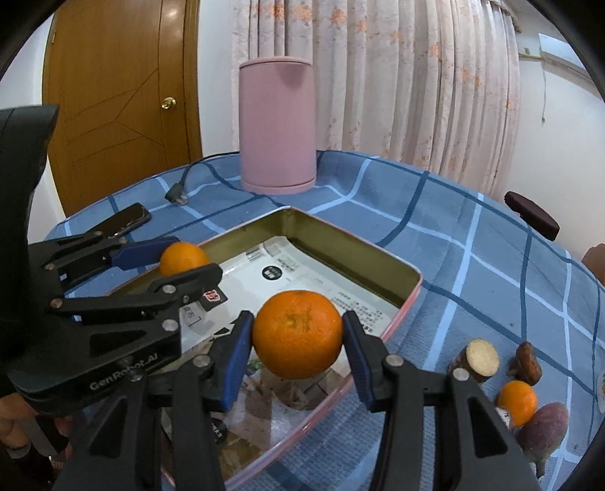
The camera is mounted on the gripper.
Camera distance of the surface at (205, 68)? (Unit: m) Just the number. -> 0.688
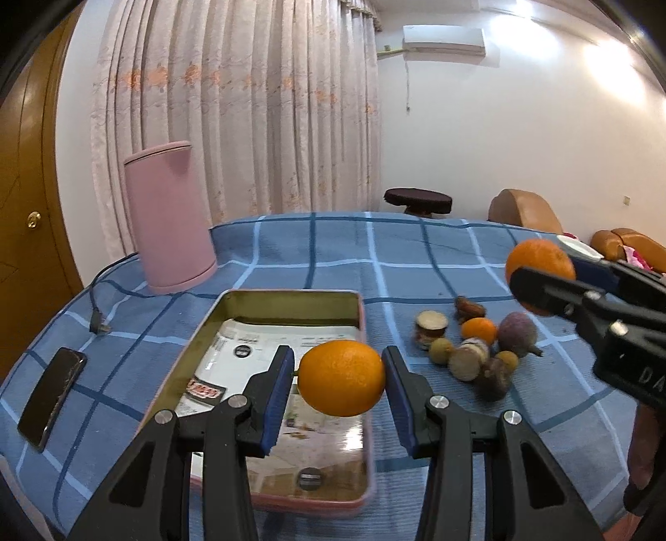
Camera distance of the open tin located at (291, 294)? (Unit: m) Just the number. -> 0.263
